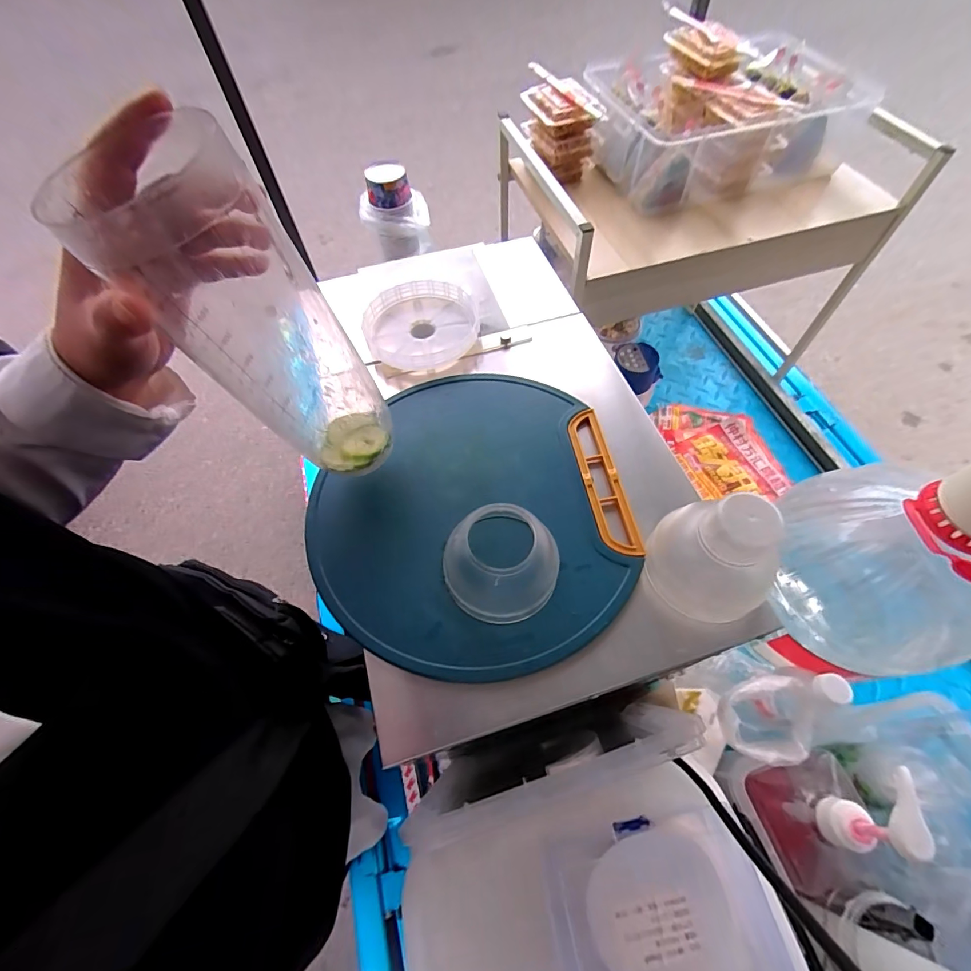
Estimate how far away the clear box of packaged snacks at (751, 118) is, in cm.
68.8
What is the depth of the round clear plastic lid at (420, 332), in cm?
49.6
